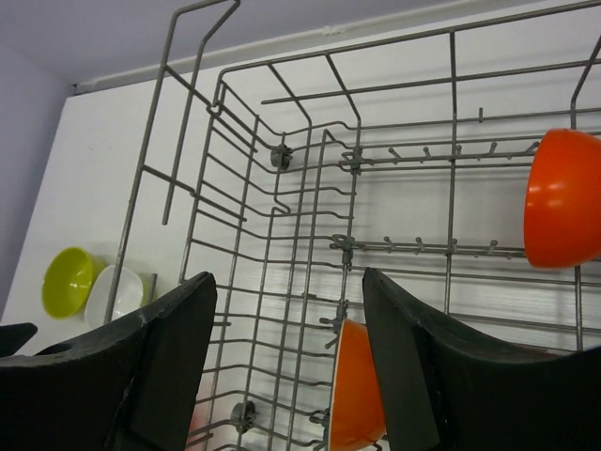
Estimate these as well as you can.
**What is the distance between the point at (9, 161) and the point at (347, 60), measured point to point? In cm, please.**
67.7 centimeters or so.

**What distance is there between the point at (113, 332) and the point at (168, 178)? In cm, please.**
I get 24.0 centimeters.

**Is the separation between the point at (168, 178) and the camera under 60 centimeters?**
Yes.

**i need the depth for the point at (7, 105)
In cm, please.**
The point at (7, 105) sits about 71.4 centimeters away.

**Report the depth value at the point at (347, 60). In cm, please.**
The depth is 52.0 centimeters.

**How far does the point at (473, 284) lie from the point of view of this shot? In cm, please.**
Somewhere near 37.4 centimeters.

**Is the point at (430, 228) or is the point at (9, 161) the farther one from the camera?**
The point at (9, 161) is more distant.

